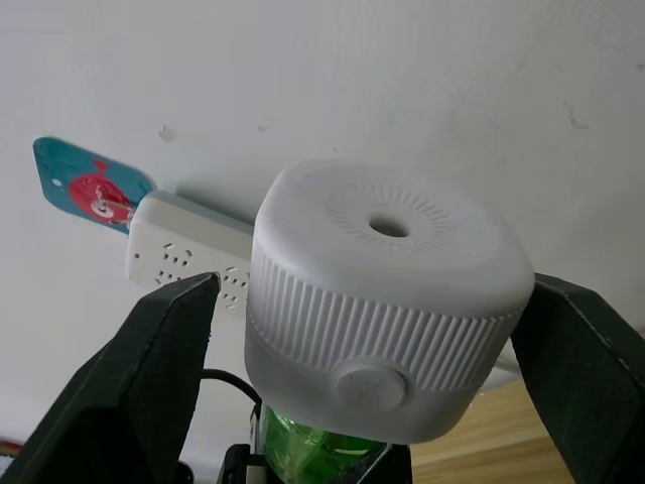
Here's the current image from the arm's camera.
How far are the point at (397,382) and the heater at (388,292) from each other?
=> ~1.9 cm
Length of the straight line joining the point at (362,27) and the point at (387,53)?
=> ~1.6 cm
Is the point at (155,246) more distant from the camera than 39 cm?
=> no
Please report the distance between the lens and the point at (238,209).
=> ~25.9 cm
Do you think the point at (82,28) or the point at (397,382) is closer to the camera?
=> the point at (397,382)
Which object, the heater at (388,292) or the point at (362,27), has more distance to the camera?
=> the point at (362,27)
